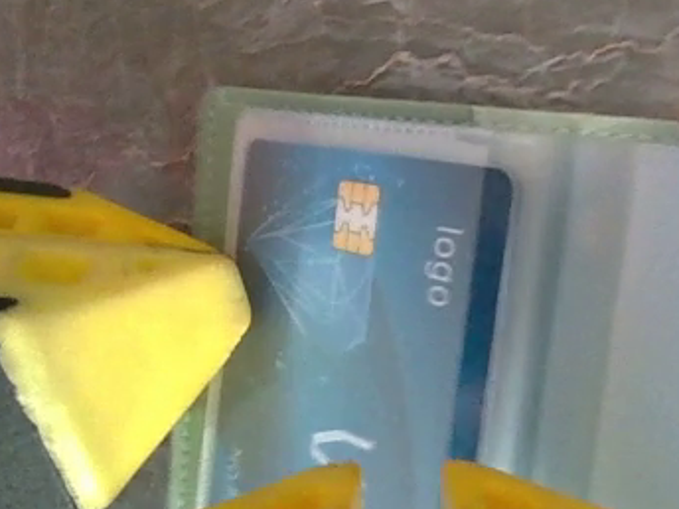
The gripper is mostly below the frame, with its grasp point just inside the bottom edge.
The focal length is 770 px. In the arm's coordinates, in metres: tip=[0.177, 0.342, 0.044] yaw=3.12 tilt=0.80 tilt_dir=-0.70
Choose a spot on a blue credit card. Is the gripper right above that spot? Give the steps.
Blue credit card: at (368, 253)
Where the gripper would land: (494, 457)
Offset right in the image: about -0.022 m
Offset up in the image: about 0.029 m
Image right, in the arm's axes = (cos(yaw), sin(yaw)) = (cos(3.12), sin(3.12)) = (-1.000, 0.022)
Image up, in the arm's axes = (-sin(yaw), cos(yaw)) = (-0.022, -1.000)
Move = offset right * image right + offset up * image up = -0.022 * (-1.000, 0.022) + 0.029 * (-0.022, -1.000) = (0.021, -0.029) m
Target = tip + move = (0.177, 0.342) + (0.021, -0.029) = (0.198, 0.313) m
Length of the move = sqrt(0.021^2 + (-0.029)^2) = 0.036 m
Lined up (within 0.02 m)? 0.036 >= 0.02, so no
